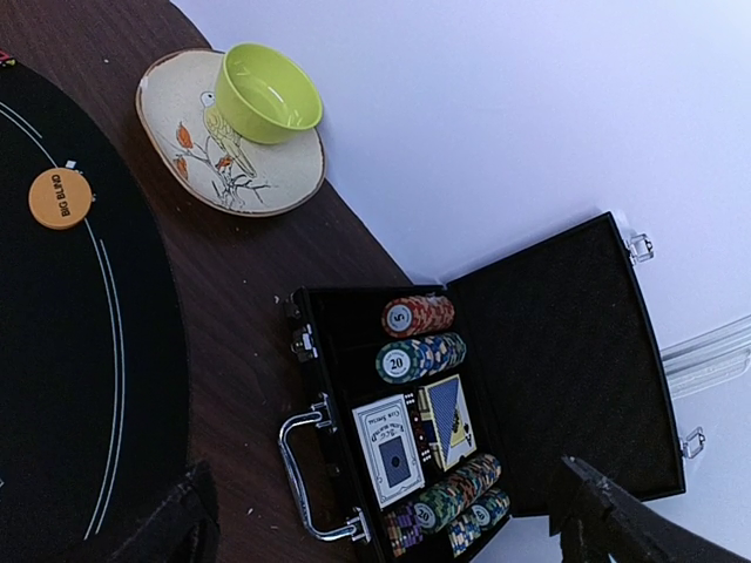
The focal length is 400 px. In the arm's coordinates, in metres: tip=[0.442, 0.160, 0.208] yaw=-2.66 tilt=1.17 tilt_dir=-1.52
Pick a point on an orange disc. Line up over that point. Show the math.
Orange disc: pixel (61, 192)
Spot straight below the gripper: (175, 484)
Offset right in the image ≈ -0.137 m
Offset up in the image ≈ 0.162 m
Image right, in the arm's axes = (cos(yaw), sin(yaw)) = (cos(-2.66), sin(-2.66)) = (-0.886, -0.463)
Image up, in the arm's axes = (-sin(yaw), cos(yaw)) = (0.463, -0.886)
Move = offset right · image right + offset up · image up = -0.137 · (-0.886, -0.463) + 0.162 · (0.463, -0.886) = (0.196, -0.080) m
New position = tip + move = (0.442, 0.160) + (0.196, -0.080) = (0.638, 0.080) m
Distance to move = √(0.196² + (-0.080)²) = 0.212 m
Lined up before the move (within 0.02 m)? 0.212 ≥ 0.02, so no
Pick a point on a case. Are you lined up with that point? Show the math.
Case: pixel (561, 374)
Spot straight below the gripper: (175, 484)
Offset right in the image ≈ 0.321 m
Offset up in the image ≈ 0.119 m
Image right, in the arm's axes = (cos(yaw), sin(yaw)) = (cos(-2.66), sin(-2.66)) = (-0.886, -0.463)
Image up, in the arm's axes = (-sin(yaw), cos(yaw)) = (0.463, -0.886)
Move = offset right · image right + offset up · image up = 0.321 · (-0.886, -0.463) + 0.119 · (0.463, -0.886) = (-0.229, -0.254) m
New position = tip + move = (0.442, 0.160) + (-0.229, -0.254) = (0.213, -0.094) m
Distance to move = √((-0.229)² + (-0.254)²) = 0.342 m
Lined up (within 0.02 m)? 0.342 ≥ 0.02, so no
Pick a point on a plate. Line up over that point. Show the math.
Plate: pixel (247, 178)
Spot straight below the gripper: (175, 484)
Offset right in the image ≈ 0.000 m
Offset up in the image ≈ 0.257 m
Image right, in the arm's axes = (cos(yaw), sin(yaw)) = (cos(-2.66), sin(-2.66)) = (-0.886, -0.463)
Image up, in the arm's axes = (-sin(yaw), cos(yaw)) = (0.463, -0.886)
Move = offset right · image right + offset up · image up = 0.000 · (-0.886, -0.463) + 0.257 · (0.463, -0.886) = (0.119, -0.228) m
New position = tip + move = (0.442, 0.160) + (0.119, -0.228) = (0.561, -0.068) m
Distance to move = √(0.119² + (-0.228)²) = 0.257 m
Lined up before the move (within 0.02 m)? 0.257 ≥ 0.02, so no
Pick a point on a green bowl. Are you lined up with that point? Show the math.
Green bowl: pixel (266, 99)
Spot straight below the gripper: (175, 484)
Offset right in the image ≈ -0.015 m (measured parallel to the ground, though from here the point appears right of the landing spot)
Offset up in the image ≈ 0.356 m
Image right, in the arm's axes = (cos(yaw), sin(yaw)) = (cos(-2.66), sin(-2.66)) = (-0.886, -0.463)
Image up, in the arm's axes = (-sin(yaw), cos(yaw)) = (0.463, -0.886)
Move = offset right · image right + offset up · image up = -0.015 · (-0.886, -0.463) + 0.356 · (0.463, -0.886) = (0.178, -0.308) m
New position = tip + move = (0.442, 0.160) + (0.178, -0.308) = (0.620, -0.148) m
Distance to move = √(0.178² + (-0.308)²) = 0.356 m
Lined up (within 0.02 m)? 0.356 ≥ 0.02, so no
